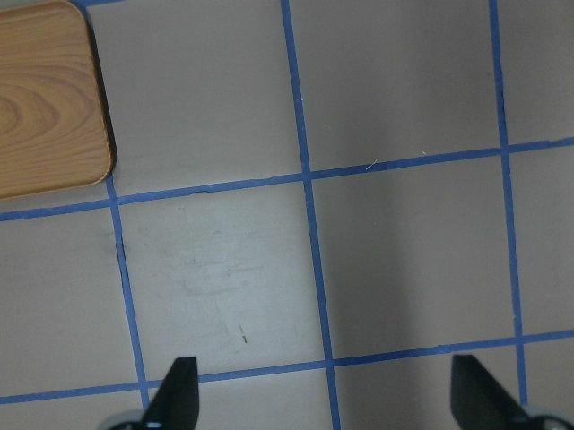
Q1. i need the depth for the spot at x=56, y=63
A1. around 49.8 cm

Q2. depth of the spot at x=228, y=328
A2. around 52.7 cm

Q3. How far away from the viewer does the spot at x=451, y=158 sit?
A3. around 50.4 cm

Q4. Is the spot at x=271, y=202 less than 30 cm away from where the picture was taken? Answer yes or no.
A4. no

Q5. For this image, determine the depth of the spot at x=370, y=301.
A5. around 52.1 cm

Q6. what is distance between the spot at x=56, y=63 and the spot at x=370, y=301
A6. around 48.3 cm

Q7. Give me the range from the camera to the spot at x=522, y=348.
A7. around 52.3 cm

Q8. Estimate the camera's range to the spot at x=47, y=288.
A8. around 52.6 cm

